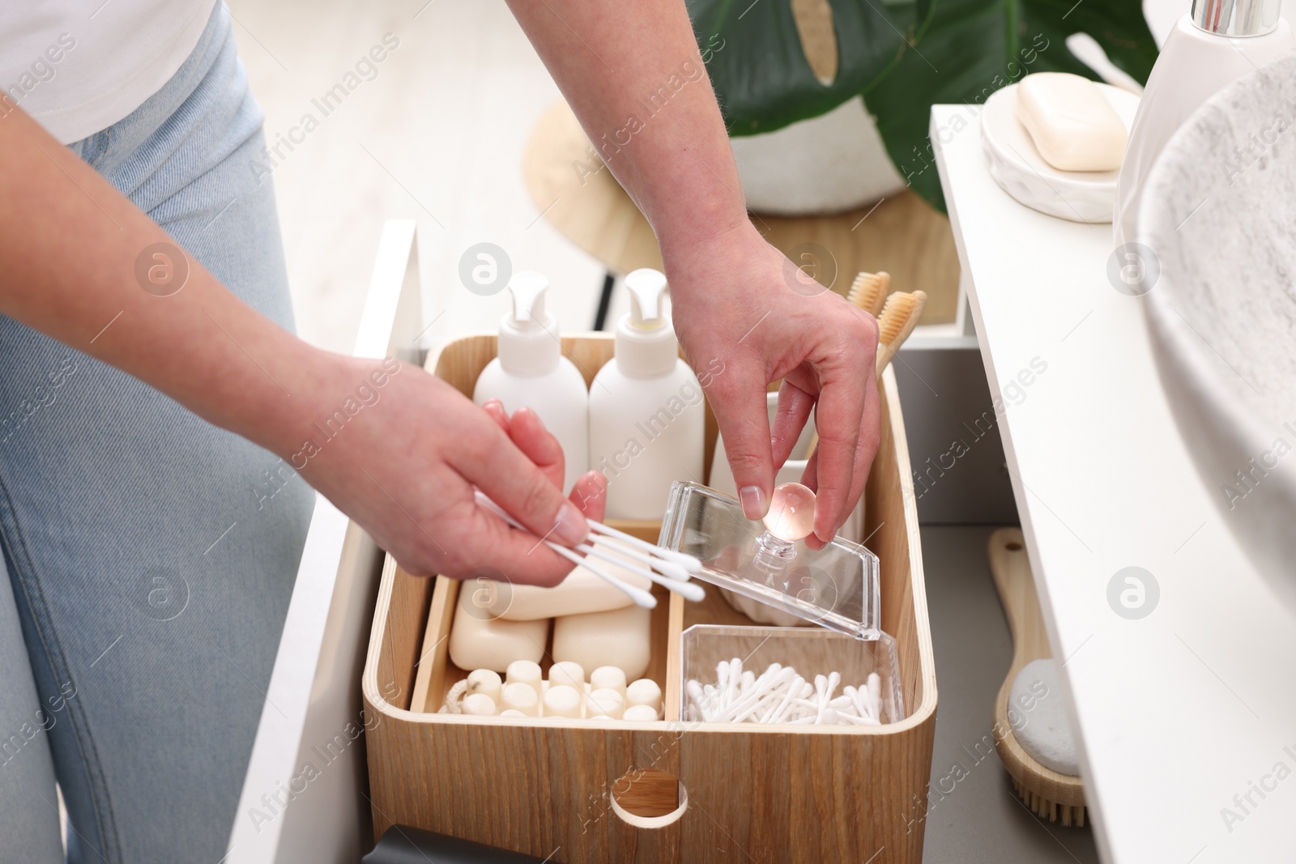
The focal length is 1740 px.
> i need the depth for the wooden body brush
90.8 centimeters.
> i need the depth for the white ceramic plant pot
140.4 centimeters.
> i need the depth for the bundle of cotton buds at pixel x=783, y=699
86.2 centimeters.
